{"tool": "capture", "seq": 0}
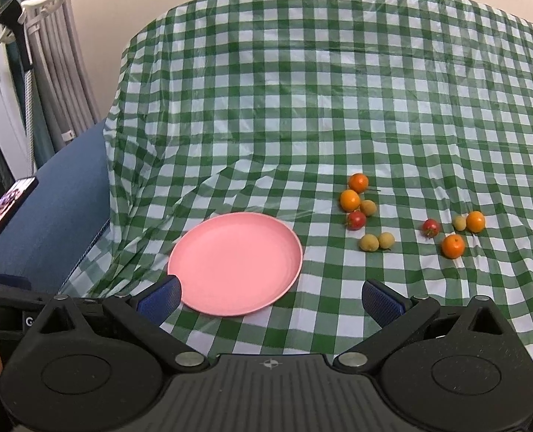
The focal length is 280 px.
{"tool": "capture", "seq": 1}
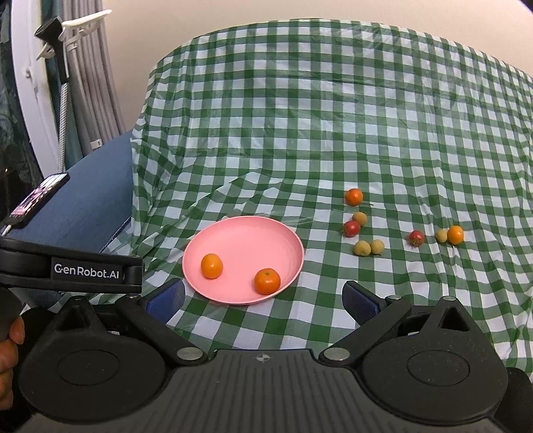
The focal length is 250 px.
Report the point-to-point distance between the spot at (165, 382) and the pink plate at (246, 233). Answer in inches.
16 inches.
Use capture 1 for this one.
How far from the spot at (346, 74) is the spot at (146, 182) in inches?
23 inches.
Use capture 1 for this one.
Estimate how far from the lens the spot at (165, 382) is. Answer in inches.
2 inches.
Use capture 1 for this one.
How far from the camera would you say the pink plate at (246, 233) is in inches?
18 inches.
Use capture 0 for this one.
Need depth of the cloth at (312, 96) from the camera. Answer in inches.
23 inches.
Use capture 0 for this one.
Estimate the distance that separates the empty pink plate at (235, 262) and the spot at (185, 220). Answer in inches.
6 inches.
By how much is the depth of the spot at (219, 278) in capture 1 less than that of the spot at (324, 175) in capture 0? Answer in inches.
7 inches.
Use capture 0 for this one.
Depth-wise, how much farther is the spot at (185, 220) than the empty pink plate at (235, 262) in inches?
3 inches.
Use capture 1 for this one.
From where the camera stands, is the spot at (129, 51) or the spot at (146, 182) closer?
The spot at (146, 182).
